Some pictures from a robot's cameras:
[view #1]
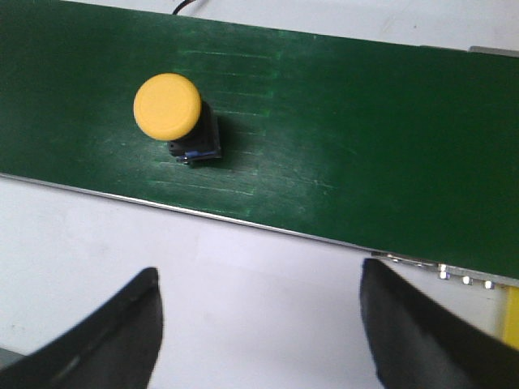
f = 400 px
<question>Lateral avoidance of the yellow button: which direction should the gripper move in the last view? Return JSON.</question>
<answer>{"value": "right"}</answer>
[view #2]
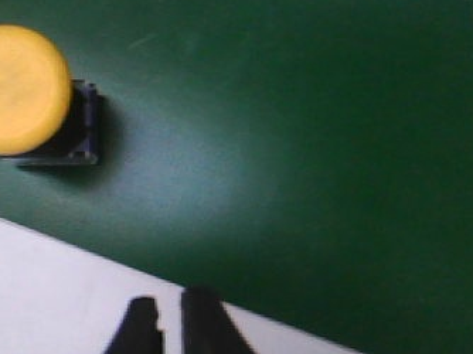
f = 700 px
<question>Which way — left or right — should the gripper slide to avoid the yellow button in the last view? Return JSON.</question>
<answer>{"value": "right"}</answer>
